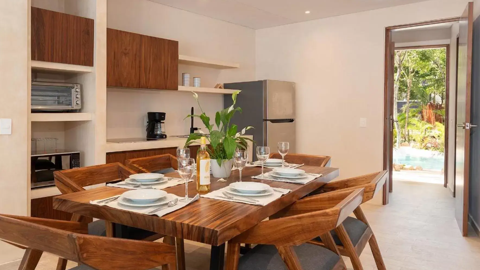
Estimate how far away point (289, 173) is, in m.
2.33
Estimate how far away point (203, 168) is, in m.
1.94
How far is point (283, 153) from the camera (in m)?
2.51
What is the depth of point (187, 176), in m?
1.82
